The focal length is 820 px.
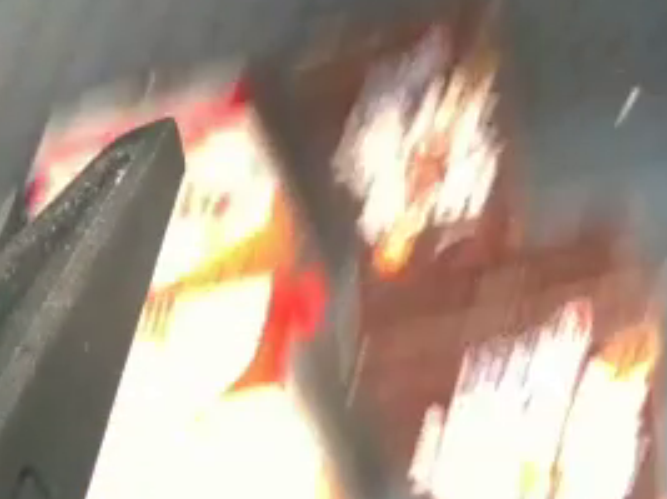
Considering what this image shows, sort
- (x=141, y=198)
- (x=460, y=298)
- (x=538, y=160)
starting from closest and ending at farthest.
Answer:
(x=141, y=198) < (x=460, y=298) < (x=538, y=160)

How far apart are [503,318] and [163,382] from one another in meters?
0.107

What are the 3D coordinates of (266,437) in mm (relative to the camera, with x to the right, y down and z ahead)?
(-19, 57, 258)

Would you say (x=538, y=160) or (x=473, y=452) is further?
(x=538, y=160)

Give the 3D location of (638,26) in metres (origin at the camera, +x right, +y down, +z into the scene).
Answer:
(0.164, -0.121, 0.420)

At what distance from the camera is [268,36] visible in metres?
0.404

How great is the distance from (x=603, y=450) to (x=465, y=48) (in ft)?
0.623

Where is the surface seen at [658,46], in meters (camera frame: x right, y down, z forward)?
(0.179, -0.112, 0.428)

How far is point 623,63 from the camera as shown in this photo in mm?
433

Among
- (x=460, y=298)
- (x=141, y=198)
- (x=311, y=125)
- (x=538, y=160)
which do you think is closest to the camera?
(x=141, y=198)

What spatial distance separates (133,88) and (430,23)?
15.0 cm

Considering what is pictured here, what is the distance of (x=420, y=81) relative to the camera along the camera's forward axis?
1.228 feet

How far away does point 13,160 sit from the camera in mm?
429

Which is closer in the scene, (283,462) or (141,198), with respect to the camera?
(141,198)

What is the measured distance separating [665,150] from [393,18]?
8.17 inches

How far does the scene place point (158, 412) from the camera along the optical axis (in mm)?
257

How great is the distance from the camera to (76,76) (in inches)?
15.91

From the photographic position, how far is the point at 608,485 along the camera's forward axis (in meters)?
0.283

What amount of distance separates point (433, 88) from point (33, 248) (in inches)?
12.11

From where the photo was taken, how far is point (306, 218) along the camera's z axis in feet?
1.396

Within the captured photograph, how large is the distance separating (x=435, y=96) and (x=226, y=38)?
0.348ft

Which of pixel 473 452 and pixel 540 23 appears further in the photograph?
pixel 540 23

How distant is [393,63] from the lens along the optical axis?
1.202 ft
